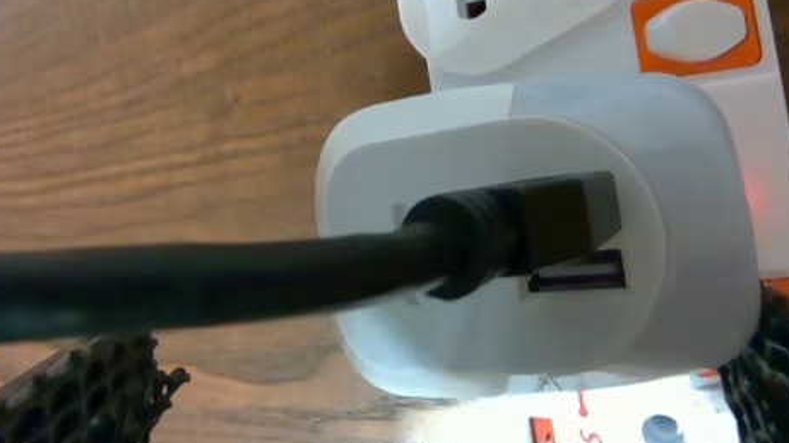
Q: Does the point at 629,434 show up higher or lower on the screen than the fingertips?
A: lower
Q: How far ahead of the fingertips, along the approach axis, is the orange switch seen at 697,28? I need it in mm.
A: approx. 29 millimeters
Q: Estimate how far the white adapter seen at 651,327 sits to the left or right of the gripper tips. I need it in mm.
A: 32 millimeters to the right
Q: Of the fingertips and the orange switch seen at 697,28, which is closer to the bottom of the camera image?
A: the fingertips
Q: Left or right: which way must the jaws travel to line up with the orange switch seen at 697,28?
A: right
